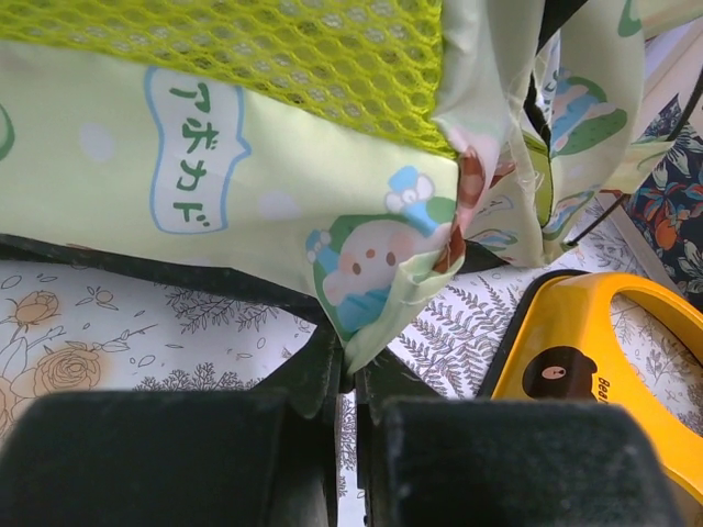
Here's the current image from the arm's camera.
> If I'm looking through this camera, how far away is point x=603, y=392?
25.6 centimetres
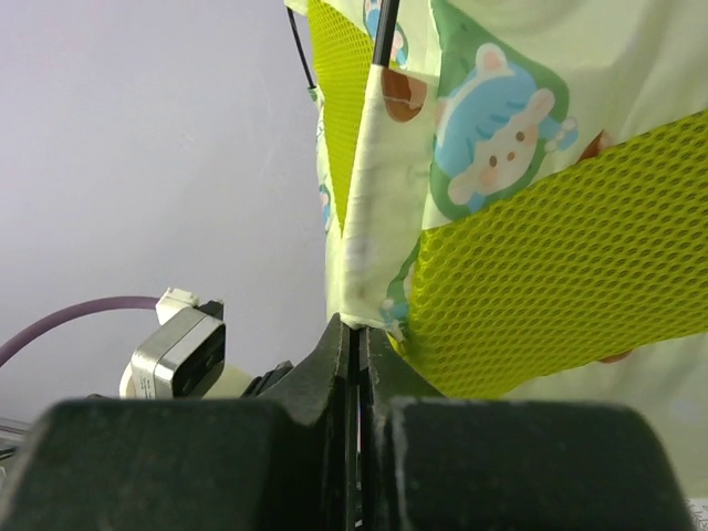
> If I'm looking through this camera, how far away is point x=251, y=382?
25.4 centimetres
